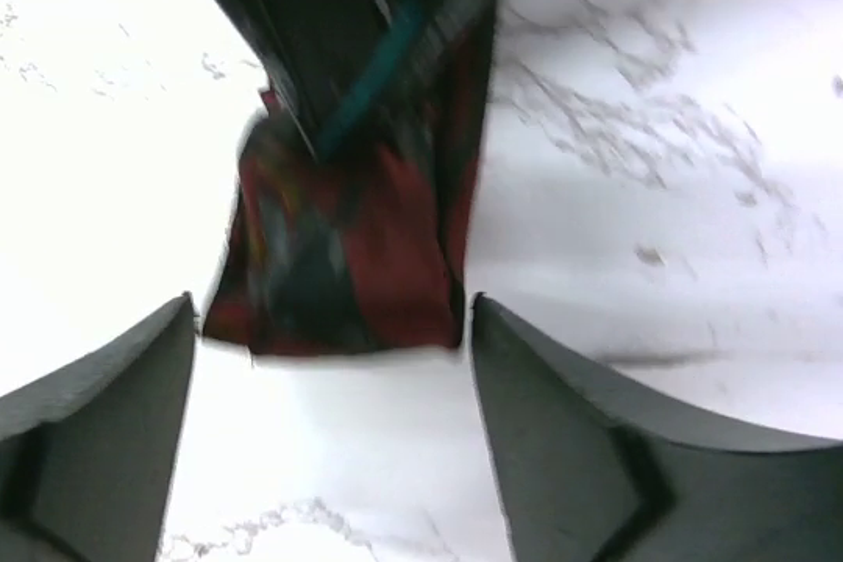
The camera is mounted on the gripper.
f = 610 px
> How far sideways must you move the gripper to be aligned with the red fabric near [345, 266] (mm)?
Right: 3 mm.
